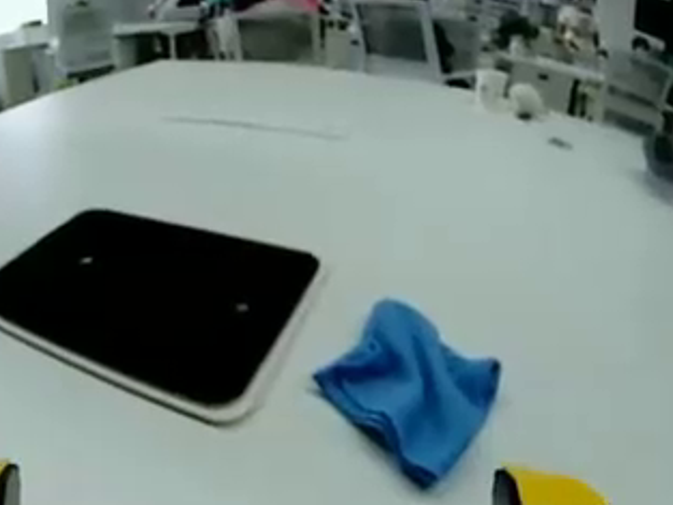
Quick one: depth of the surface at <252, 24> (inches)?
Approximately 77.3 in
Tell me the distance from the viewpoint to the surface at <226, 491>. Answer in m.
Approximately 0.175 m
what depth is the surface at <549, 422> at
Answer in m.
Approximately 0.227 m
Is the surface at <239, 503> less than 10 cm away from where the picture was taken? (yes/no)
No
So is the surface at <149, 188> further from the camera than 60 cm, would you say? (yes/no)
No
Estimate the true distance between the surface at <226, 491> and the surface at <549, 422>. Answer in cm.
Approximately 17.7 cm
